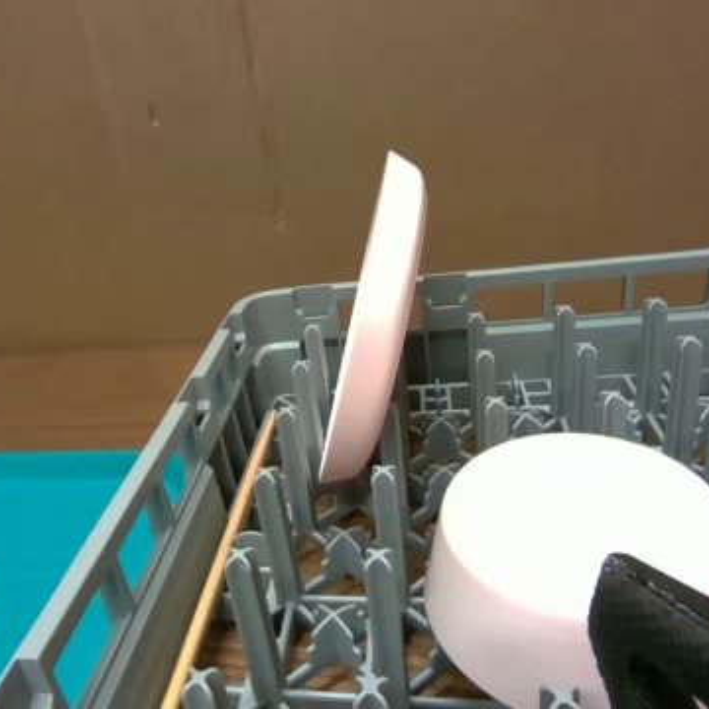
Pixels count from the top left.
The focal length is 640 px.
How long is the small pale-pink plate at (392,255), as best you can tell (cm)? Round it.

Approximately 15 cm.

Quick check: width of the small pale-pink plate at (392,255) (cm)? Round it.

Approximately 2 cm.

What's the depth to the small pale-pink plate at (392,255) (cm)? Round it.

Approximately 27 cm.

